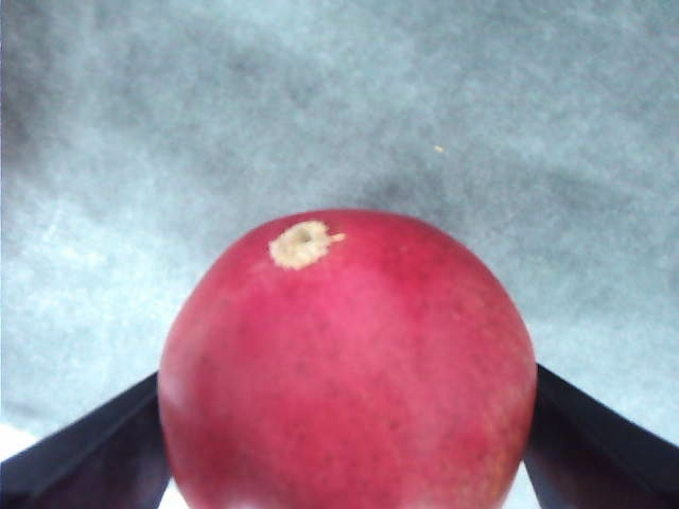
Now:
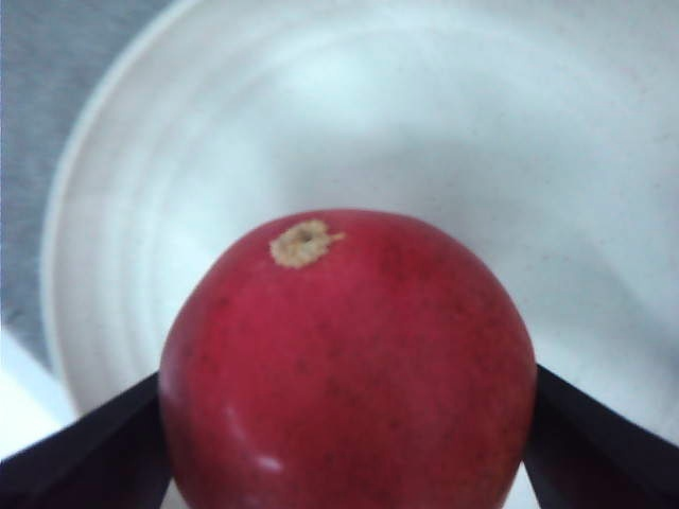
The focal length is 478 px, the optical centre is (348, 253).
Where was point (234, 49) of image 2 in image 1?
out of view
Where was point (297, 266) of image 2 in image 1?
moved
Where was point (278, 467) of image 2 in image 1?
moved
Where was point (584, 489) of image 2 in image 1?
on the gripper
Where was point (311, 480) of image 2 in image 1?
moved
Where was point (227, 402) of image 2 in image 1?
moved
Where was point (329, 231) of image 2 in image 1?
moved
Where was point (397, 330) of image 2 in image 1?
moved
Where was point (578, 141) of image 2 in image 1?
out of view
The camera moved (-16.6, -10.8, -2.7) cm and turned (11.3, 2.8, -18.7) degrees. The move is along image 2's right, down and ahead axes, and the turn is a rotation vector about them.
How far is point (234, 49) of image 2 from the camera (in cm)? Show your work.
Same point in image 1: out of view, so can't triangulate
Depth by eye ~ 14.3 cm
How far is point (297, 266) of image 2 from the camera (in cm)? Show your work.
Same point in image 1: it moved, so can't triangulate
Depth by eye ~ 8.1 cm
